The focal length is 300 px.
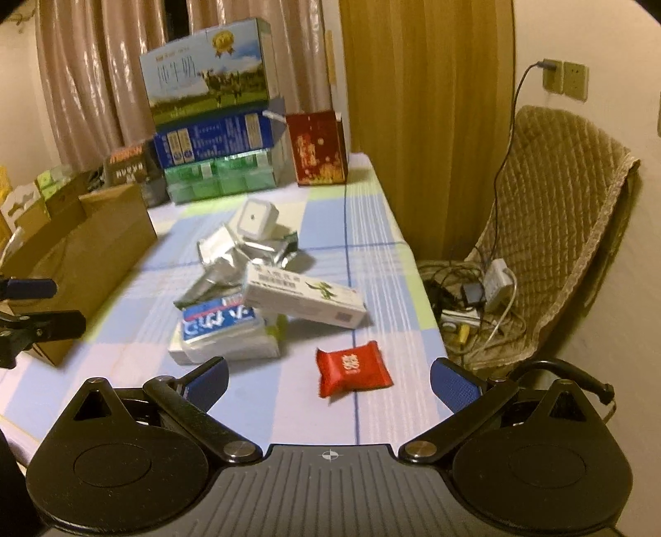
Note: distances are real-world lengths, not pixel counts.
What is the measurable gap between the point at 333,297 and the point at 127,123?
5.983 ft

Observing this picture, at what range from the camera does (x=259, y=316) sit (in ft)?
0.950

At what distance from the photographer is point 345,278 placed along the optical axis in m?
0.410

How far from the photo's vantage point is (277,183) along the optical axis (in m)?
0.666

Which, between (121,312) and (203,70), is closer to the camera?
(121,312)

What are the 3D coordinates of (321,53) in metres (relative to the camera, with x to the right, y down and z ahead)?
(-0.038, -1.144, 1.205)

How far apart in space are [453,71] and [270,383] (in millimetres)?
872

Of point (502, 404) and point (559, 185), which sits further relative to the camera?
point (559, 185)

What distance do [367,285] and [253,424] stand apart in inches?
8.74

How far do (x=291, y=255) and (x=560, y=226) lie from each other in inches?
23.15

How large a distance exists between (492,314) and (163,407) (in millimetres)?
812

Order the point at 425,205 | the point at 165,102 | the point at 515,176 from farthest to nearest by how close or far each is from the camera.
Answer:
the point at 425,205
the point at 515,176
the point at 165,102

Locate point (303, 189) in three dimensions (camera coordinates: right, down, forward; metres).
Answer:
(-0.057, -0.208, 0.647)

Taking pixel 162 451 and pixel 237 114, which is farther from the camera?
pixel 237 114

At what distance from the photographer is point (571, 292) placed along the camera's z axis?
511 mm

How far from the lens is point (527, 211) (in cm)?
66.0

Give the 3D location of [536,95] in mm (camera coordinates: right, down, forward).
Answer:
(563, -517, 576)

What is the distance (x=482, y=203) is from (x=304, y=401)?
924mm

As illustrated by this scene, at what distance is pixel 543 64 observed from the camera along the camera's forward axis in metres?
0.483

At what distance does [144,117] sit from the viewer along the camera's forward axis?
4.453ft

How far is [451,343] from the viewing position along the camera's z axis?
69.2cm

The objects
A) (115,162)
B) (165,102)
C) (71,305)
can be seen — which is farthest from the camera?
(115,162)

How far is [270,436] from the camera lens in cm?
24.7
